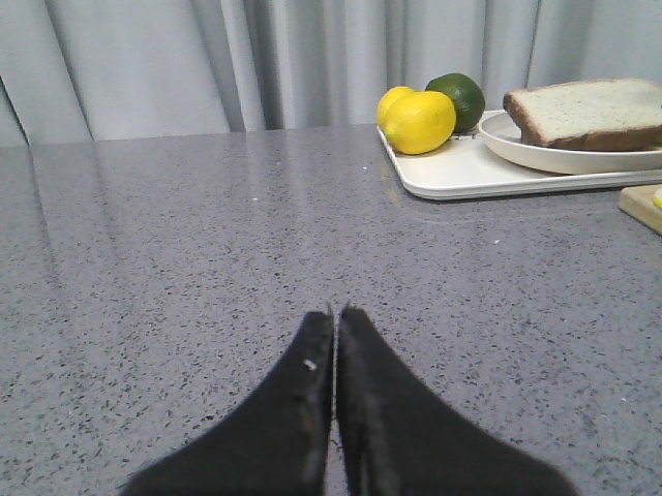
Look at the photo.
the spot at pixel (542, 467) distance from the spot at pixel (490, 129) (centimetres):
51
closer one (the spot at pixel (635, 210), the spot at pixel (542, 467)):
spot at pixel (542, 467)
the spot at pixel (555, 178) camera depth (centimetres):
40
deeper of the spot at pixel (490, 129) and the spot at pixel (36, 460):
spot at pixel (490, 129)
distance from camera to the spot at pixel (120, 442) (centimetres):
21
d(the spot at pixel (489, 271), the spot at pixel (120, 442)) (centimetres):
22
